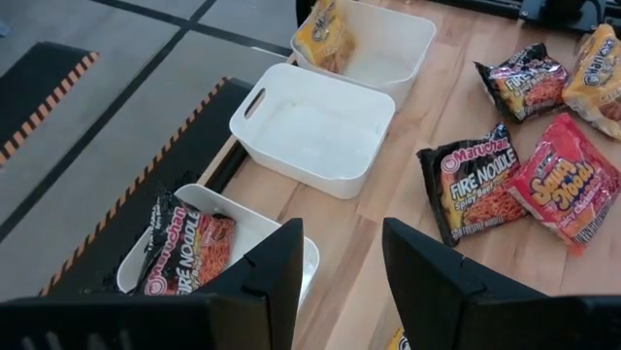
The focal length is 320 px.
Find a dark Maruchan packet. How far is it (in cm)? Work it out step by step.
Position in the image: (469, 166)
Edge pixels: (460, 140), (490, 227)
Apparent span = √((490 - 460)² + (227 - 140)²) = 92 px
Actual span ≈ 11.5 cm
Distance = focal length · actual span / apparent span = 320 · 11.5 / 92 = 40.0 cm
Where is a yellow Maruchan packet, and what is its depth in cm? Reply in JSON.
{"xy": [324, 42], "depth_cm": 47.9}
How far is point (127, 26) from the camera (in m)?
2.120
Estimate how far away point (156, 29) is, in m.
2.066
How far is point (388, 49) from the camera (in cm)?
54.6
